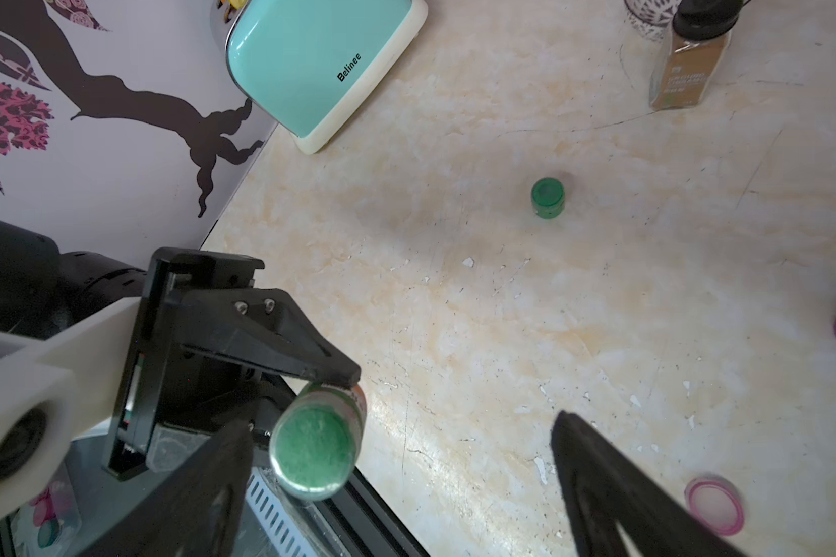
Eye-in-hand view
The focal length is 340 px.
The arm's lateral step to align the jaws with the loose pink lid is 0.249 m to the right.
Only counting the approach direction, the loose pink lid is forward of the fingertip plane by 0.094 m.
